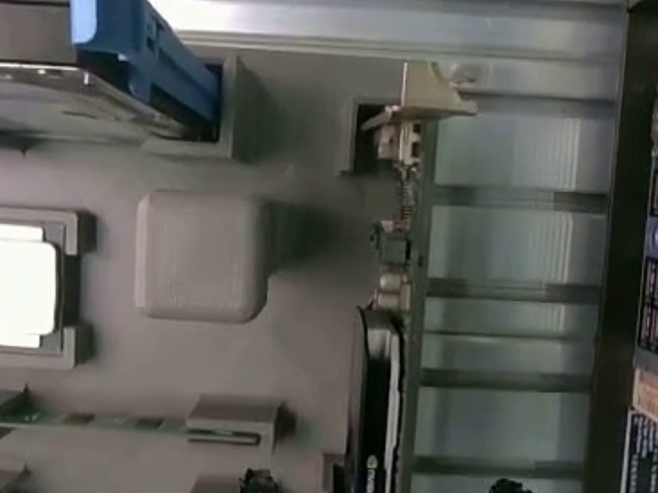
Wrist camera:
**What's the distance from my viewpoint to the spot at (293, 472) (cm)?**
Depth: 30.4 cm.

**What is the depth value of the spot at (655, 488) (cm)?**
I'd estimate 28.8 cm.

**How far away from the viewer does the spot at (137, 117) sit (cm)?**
The depth is 21.0 cm.

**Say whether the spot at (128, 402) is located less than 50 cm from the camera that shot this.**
Yes

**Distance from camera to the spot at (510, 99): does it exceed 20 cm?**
Yes

